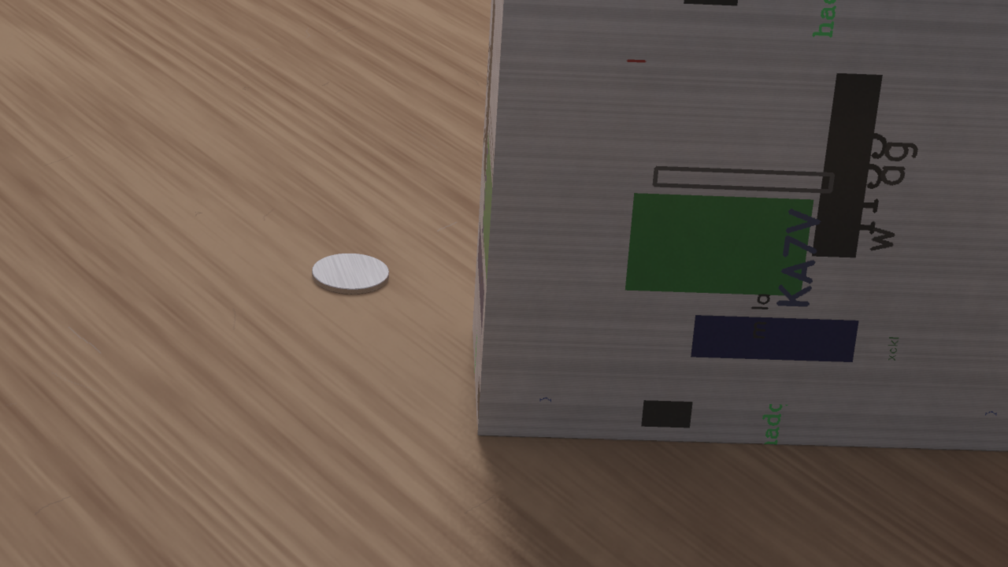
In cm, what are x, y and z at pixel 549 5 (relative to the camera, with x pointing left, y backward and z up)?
(-1.1, -53.9, 6.8)

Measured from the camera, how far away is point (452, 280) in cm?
67.7

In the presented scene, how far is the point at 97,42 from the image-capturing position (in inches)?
32.72

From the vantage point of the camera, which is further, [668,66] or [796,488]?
[796,488]

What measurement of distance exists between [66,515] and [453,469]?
0.10m

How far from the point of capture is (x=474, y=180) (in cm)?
74.2

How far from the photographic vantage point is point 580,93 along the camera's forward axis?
0.55 m

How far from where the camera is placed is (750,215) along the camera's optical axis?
22.35 inches

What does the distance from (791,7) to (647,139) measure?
0.05 metres

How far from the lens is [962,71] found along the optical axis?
1.808 ft

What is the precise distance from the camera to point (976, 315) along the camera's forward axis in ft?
1.92

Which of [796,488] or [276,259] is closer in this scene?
[796,488]

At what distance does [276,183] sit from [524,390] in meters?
0.17

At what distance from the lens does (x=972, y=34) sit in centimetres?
54.6

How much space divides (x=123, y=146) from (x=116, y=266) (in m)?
0.09

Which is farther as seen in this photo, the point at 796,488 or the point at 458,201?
the point at 458,201

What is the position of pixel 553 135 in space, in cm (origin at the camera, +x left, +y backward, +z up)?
(-1.2, -55.5, 3.8)
